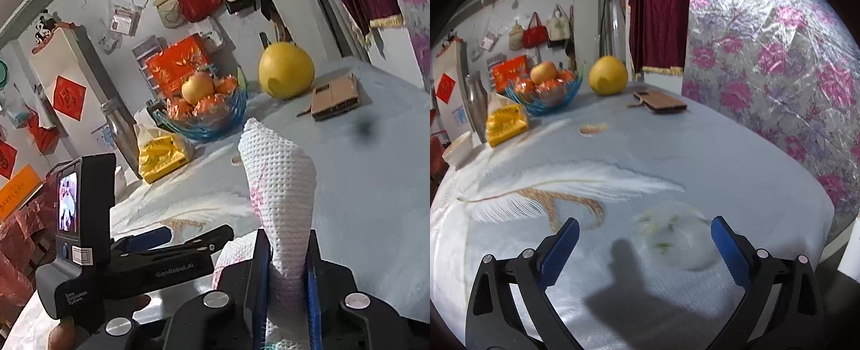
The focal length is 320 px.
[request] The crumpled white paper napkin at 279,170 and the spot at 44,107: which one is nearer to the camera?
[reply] the crumpled white paper napkin at 279,170
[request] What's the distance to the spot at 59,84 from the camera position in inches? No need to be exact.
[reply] 101 inches
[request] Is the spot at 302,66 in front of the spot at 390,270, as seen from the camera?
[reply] nope
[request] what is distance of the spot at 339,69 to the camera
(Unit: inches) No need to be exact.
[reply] 28 inches
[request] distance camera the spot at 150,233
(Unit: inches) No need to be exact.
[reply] 14 inches
